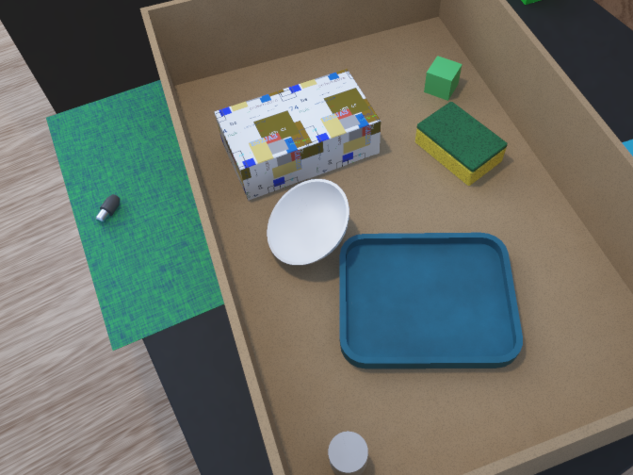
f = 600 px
For this photo, is the spot at pixel (71, 90) or the tray at (428, 302) closer to the camera?
the tray at (428, 302)
Which is at a greater distance from the camera, the spot at pixel (495, 110) or the cylinder at (348, 453)?
the spot at pixel (495, 110)
what is distance of the sponge at (460, 142) to the camera
No need to be exact. Say it as you would aloud.
sixty-eight centimetres
What's nearer the camera in this picture, the box at (299, 133) or the spot at pixel (526, 381)?
the spot at pixel (526, 381)
Say whether the spot at pixel (66, 120) is located less than 160 centimetres from the camera that shot this.
yes
